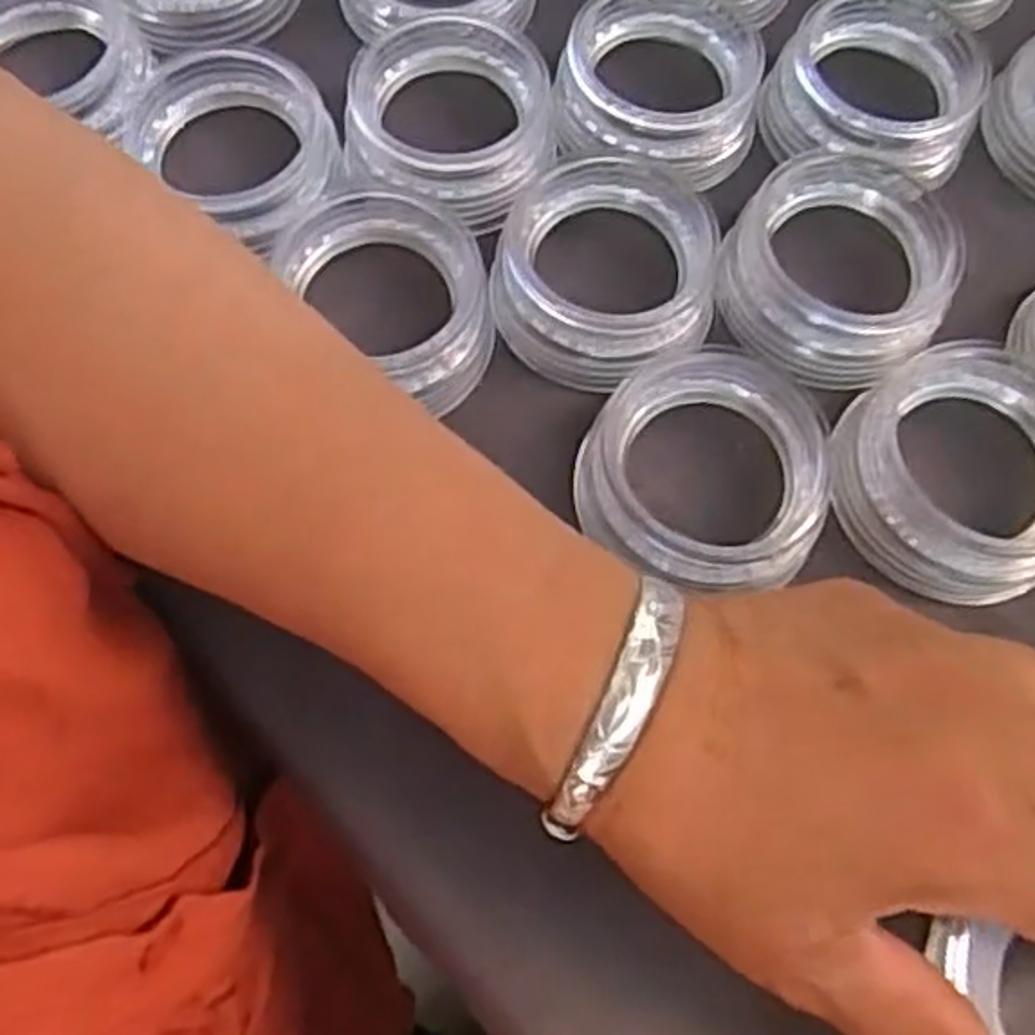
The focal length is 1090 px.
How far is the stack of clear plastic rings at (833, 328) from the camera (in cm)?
32.4
